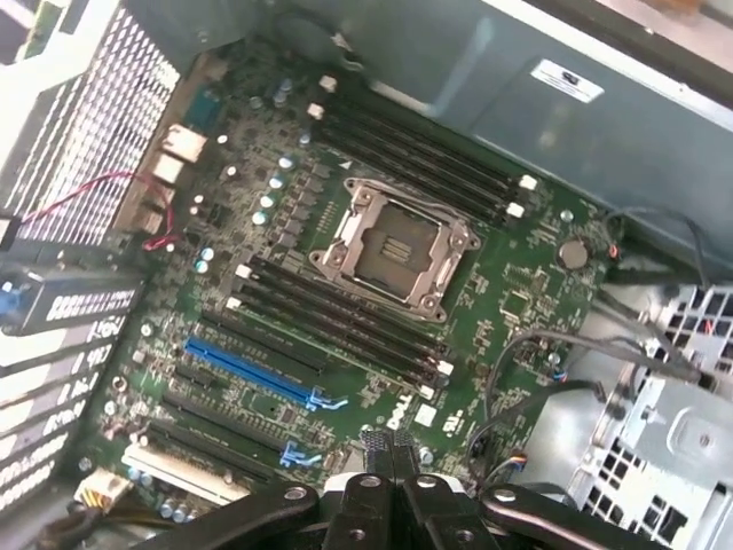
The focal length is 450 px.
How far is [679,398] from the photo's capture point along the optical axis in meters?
0.242

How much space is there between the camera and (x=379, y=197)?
30.6 centimetres

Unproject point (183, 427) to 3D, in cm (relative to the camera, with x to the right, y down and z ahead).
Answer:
(-12.6, 10.2, 31.0)

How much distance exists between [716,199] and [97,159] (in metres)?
0.331

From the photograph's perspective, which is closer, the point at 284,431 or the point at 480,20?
the point at 480,20

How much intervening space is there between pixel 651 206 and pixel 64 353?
364 millimetres

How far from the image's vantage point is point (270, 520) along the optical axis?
82mm

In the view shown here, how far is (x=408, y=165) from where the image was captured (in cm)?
31.2

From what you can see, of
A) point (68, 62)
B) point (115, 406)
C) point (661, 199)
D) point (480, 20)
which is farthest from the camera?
point (115, 406)

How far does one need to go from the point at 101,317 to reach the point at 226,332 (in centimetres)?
7.4

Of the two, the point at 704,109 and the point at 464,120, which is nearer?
the point at 704,109

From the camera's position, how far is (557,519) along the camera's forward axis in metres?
0.084

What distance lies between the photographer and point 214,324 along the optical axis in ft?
0.986

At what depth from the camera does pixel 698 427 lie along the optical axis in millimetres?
242

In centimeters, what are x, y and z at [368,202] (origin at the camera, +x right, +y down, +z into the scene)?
(0.2, -5.3, 30.8)

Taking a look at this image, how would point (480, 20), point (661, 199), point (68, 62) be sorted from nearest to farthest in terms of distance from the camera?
1. point (68, 62)
2. point (480, 20)
3. point (661, 199)

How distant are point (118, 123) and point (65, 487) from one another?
0.798ft

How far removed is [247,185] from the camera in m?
0.309

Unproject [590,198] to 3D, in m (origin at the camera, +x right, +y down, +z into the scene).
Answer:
(0.160, -0.058, 0.320)

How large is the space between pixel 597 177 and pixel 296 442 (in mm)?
268

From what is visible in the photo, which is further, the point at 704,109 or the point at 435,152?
the point at 435,152

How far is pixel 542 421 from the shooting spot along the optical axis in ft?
1.127

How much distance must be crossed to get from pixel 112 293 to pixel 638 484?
356 mm
